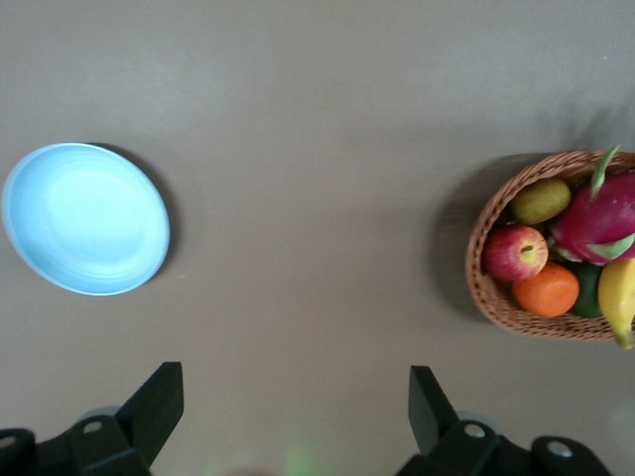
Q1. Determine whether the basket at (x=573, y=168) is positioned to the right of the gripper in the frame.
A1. yep

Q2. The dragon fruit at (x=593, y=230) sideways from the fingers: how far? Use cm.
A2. 31.4 to the right

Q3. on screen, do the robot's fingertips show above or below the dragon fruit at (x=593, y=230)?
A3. below

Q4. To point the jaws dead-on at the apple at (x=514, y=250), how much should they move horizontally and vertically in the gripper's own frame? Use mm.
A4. 238 to the right, 27 up

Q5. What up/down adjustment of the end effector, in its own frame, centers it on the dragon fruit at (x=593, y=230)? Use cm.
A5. 5.2 up

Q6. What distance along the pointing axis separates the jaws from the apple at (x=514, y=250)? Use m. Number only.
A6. 0.291

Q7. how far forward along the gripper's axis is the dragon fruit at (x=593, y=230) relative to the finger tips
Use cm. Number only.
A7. 26.6

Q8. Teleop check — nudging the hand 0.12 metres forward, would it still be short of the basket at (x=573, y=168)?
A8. yep

